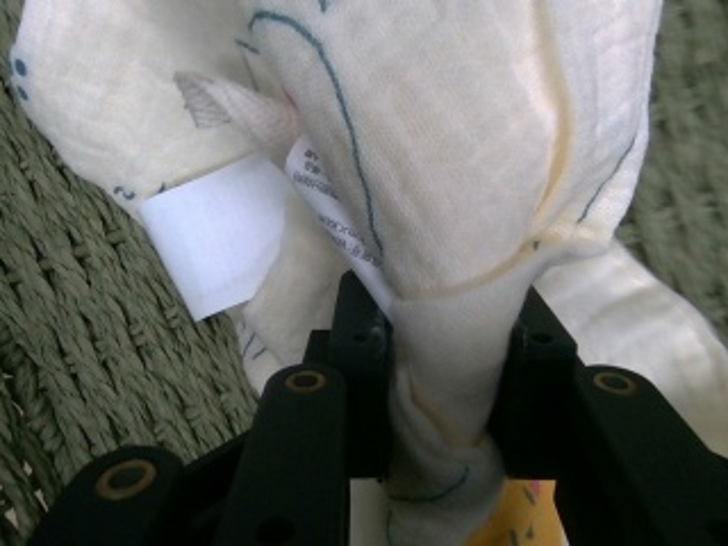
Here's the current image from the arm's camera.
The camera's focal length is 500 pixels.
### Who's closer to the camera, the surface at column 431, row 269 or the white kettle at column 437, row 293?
not in the image

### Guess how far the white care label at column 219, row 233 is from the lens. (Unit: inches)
3.9 in

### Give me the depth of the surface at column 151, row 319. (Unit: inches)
5.4 in

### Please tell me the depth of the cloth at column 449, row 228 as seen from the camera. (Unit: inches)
2.8 in

